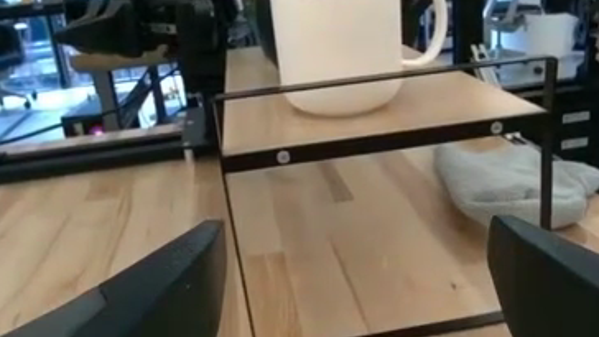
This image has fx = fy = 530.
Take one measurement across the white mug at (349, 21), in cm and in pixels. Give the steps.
Physical span ~ 12.3 cm
Edges: (275, 30), (446, 10)
Span in the image = sqrt((446 - 275)**2 + (30 - 10)**2) = 172 px
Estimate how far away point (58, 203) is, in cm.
65.1
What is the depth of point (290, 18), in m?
0.344
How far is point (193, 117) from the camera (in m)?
0.840
